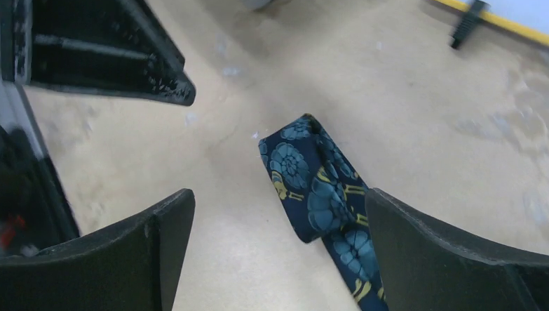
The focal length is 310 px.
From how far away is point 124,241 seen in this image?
85 mm

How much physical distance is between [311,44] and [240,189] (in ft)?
0.554

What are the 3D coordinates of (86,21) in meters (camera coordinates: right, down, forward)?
(-0.087, -0.062, 0.143)

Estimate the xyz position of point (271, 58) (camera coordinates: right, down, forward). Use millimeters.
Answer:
(-3, -105, 334)

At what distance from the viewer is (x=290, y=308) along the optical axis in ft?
0.833

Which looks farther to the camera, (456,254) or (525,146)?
(525,146)

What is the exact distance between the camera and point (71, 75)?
0.152 meters

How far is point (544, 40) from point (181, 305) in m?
0.381

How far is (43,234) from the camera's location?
1.156 feet

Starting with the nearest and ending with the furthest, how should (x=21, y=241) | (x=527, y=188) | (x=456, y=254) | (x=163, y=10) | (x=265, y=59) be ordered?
(x=456, y=254)
(x=527, y=188)
(x=265, y=59)
(x=21, y=241)
(x=163, y=10)

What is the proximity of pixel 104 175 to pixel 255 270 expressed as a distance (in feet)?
0.723

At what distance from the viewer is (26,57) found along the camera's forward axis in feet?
0.432

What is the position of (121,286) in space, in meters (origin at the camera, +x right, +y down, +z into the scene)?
(-0.042, 0.036, 0.082)

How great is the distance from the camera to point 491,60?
0.853 feet

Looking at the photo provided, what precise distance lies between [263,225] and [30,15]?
0.217m

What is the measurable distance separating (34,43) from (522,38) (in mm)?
345

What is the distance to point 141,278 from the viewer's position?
0.309 ft

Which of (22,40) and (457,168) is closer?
(22,40)

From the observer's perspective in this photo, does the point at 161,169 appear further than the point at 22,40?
Yes

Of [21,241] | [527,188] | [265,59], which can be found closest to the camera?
[527,188]

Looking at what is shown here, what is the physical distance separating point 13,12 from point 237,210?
0.215m

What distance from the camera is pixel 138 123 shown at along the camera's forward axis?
36.8 cm

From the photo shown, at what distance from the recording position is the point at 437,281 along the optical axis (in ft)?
0.257
